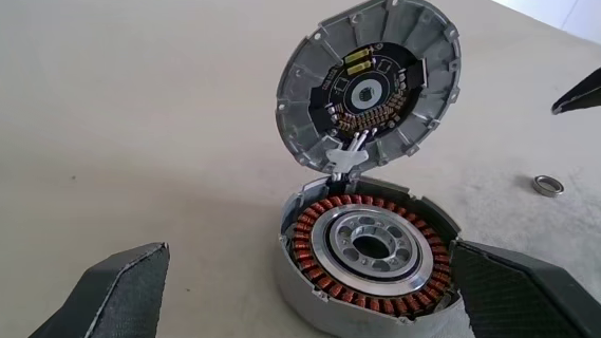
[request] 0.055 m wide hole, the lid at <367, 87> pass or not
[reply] no
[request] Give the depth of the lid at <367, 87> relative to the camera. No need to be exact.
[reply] 7 in
